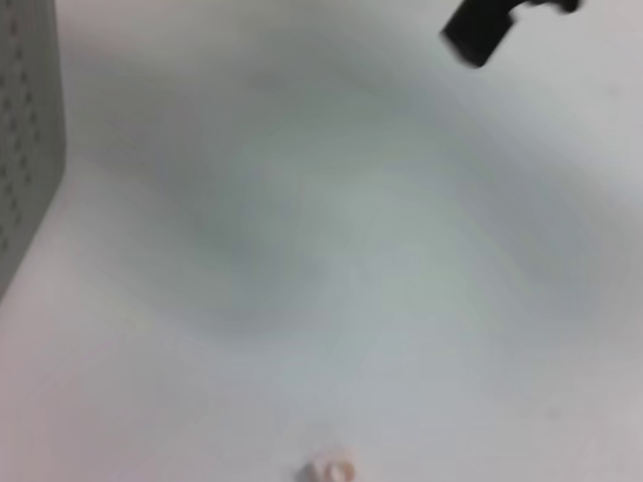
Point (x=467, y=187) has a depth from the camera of 32.6 centimetres.
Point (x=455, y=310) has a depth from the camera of 29.8 centimetres.
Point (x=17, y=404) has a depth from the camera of 24.2 centimetres.
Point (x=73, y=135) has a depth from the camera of 29.1 centimetres.
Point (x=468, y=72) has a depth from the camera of 35.6 centimetres.
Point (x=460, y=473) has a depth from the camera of 26.9 centimetres.
